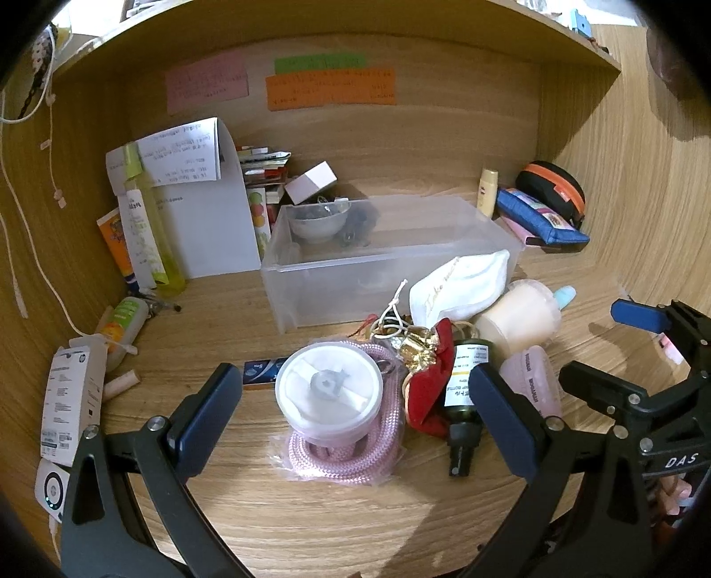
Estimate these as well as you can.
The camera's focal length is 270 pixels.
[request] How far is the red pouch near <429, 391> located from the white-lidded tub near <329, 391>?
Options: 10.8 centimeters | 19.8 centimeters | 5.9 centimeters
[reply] 5.9 centimeters
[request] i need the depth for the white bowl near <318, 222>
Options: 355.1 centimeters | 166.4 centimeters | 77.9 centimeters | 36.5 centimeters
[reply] 36.5 centimeters
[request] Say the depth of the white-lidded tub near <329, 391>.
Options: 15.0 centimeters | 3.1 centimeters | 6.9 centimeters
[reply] 15.0 centimeters
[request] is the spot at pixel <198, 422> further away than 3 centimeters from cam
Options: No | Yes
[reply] Yes
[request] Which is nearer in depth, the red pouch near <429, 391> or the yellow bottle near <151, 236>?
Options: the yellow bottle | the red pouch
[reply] the red pouch
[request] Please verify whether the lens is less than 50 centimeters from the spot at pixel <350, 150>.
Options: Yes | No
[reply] Yes
